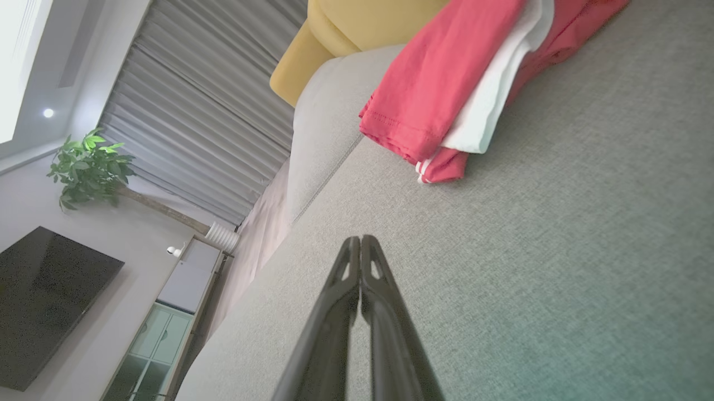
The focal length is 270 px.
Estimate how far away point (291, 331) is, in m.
0.272
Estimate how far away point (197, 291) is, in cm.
248.5
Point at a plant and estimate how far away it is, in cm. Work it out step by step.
Pixel: (88, 167)
Edge pixels: (69, 209), (106, 145)
Span in the image = √((106 - 69)² + (209 - 145)²) = 74 px
Physical span ≈ 75.2 cm
Depth = focal length · physical span / span in the image = 270 · 75.2 / 74 = 274.4 cm
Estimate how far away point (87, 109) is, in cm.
311.0
